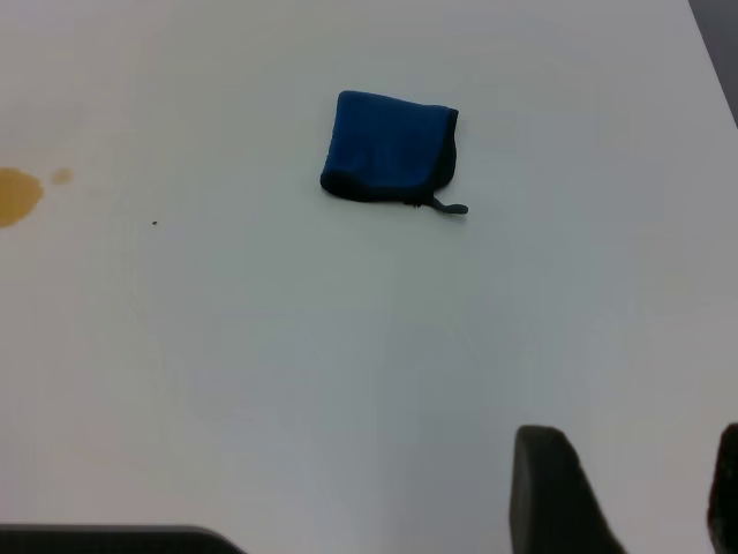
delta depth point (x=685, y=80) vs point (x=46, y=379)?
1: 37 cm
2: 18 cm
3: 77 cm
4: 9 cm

2

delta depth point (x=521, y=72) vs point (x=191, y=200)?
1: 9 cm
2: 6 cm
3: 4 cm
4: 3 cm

1

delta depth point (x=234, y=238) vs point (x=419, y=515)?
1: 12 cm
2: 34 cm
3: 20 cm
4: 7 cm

1

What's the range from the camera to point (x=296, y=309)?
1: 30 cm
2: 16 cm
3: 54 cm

3

